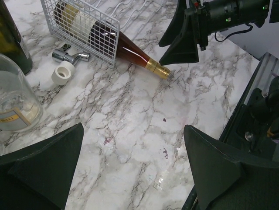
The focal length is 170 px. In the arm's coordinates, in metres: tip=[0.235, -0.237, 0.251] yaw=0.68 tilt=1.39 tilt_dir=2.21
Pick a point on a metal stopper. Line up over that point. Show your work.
Metal stopper: pixel (69, 57)
Going straight down, the gripper lands at: (114, 171)
Error right in the picture ≈ -0.133 m
Error up in the picture ≈ 0.255 m
Picture right, in the arm's axes = (cos(yaw), sin(yaw)) = (cos(0.68), sin(0.68)) = (0.778, 0.629)
Picture up, in the arm's axes = (-sin(yaw), cos(yaw)) = (-0.629, 0.778)
Move = error right × picture right + error up × picture up = -0.133 × (0.778, 0.629) + 0.255 × (-0.629, 0.778) = (-0.264, 0.115) m
Goal = tip + move = (0.235, -0.237) + (-0.264, 0.115) = (-0.029, -0.122) m
Distance to move = √((-0.264)² + 0.115²) = 0.288 m
Lined up to begin with (within 0.02 m)? 0.288 ≥ 0.02, so no
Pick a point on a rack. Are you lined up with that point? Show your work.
Rack: pixel (87, 22)
Going straight down, the gripper lands at: (114, 171)
Error right in the picture ≈ -0.096 m
Error up in the picture ≈ 0.322 m
Picture right, in the arm's axes = (cos(yaw), sin(yaw)) = (cos(0.68), sin(0.68)) = (0.778, 0.629)
Picture up, in the arm's axes = (-sin(yaw), cos(yaw)) = (-0.629, 0.778)
Move = error right × picture right + error up × picture up = -0.096 × (0.778, 0.629) + 0.322 × (-0.629, 0.778) = (-0.277, 0.190) m
Goal = tip + move = (0.235, -0.237) + (-0.277, 0.190) = (-0.042, -0.047) m
Distance to move = √((-0.277)² + 0.190²) = 0.336 m
Lined up (within 0.02 m)? 0.336 ≥ 0.02, so no
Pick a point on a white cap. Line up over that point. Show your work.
White cap: pixel (61, 72)
Going straight down, the gripper lands at: (114, 171)
Error right in the picture ≈ -0.134 m
Error up in the picture ≈ 0.194 m
Picture right, in the arm's axes = (cos(yaw), sin(yaw)) = (cos(0.68), sin(0.68)) = (0.778, 0.629)
Picture up, in the arm's axes = (-sin(yaw), cos(yaw)) = (-0.629, 0.778)
Move = error right × picture right + error up × picture up = -0.134 × (0.778, 0.629) + 0.194 × (-0.629, 0.778) = (-0.226, 0.067) m
Goal = tip + move = (0.235, -0.237) + (-0.226, 0.067) = (0.009, -0.170) m
Distance to move = √((-0.226)² + 0.067²) = 0.236 m
Lined up to begin with (within 0.02 m)? 0.236 ≥ 0.02, so no
